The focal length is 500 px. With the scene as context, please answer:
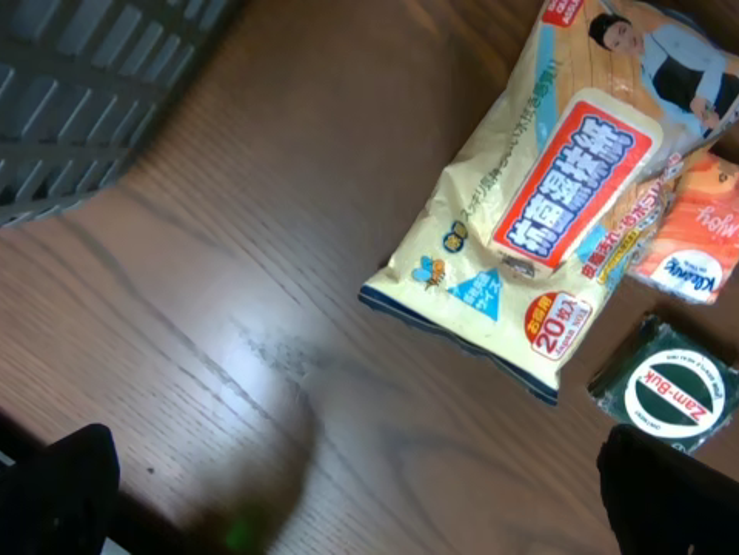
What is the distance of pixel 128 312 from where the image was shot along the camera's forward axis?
33.1 centimetres

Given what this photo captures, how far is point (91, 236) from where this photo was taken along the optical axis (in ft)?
1.060

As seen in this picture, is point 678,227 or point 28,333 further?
point 28,333

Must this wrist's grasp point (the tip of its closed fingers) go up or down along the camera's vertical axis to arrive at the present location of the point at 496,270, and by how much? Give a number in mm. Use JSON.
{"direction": "up", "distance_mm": 38}

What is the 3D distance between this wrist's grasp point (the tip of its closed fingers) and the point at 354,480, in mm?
270

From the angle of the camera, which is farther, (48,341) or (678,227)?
(48,341)

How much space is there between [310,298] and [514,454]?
0.560 feet

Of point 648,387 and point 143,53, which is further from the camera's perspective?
point 648,387

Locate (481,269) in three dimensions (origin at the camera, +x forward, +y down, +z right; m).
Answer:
(0.279, -0.005, 0.061)

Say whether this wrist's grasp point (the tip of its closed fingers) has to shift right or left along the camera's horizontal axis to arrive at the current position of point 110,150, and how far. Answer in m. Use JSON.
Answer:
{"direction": "left", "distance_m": 0.134}

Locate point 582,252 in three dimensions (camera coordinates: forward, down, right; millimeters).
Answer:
(278, -14, 117)

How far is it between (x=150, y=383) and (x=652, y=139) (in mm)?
335

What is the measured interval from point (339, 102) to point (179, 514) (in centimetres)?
30.7

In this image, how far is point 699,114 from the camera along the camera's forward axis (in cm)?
24.7

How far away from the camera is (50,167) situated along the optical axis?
0.702ft

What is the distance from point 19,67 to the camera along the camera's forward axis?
0.154 meters

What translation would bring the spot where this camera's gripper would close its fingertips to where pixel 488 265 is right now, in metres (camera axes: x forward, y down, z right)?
(0.185, -0.040, 0.070)

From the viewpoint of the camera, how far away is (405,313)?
0.293 m

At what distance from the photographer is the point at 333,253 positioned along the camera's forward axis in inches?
12.50

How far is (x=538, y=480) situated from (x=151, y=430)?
26.8cm

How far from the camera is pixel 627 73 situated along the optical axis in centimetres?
24.3

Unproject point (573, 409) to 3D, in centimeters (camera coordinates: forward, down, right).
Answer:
(32.7, 8.5, 13.2)

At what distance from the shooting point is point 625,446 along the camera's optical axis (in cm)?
8.6

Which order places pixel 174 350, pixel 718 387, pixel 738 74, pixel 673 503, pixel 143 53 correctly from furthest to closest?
pixel 174 350
pixel 718 387
pixel 738 74
pixel 143 53
pixel 673 503

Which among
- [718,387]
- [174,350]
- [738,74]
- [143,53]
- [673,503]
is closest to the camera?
[673,503]

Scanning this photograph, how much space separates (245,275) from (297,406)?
0.095 m

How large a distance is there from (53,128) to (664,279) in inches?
12.19
